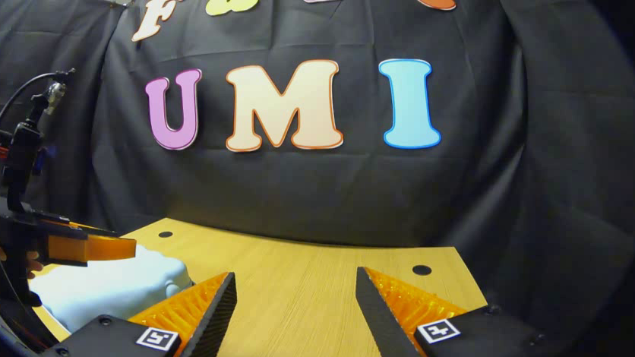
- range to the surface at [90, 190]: 74.7 cm.
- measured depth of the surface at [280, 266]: 63.2 cm.
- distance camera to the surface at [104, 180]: 82.0 cm.
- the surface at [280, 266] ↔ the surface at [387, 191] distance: 39.6 cm.
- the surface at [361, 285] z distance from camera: 14.6 cm.
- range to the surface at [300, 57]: 68.3 cm.
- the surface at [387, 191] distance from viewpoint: 71.4 cm.
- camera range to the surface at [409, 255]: 68.6 cm.
